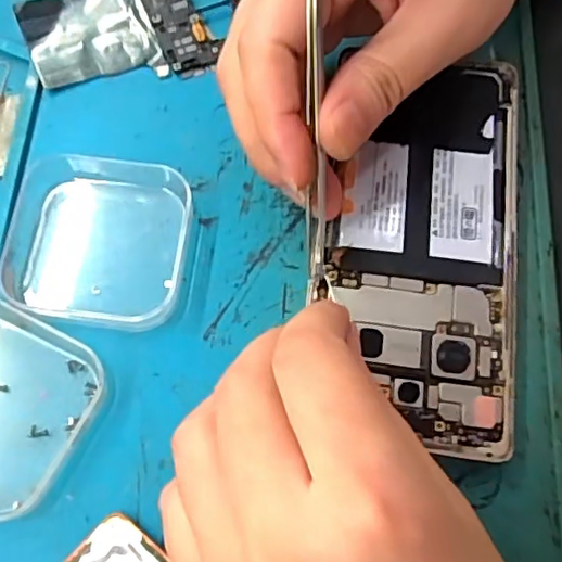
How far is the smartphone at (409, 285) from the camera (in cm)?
23.5
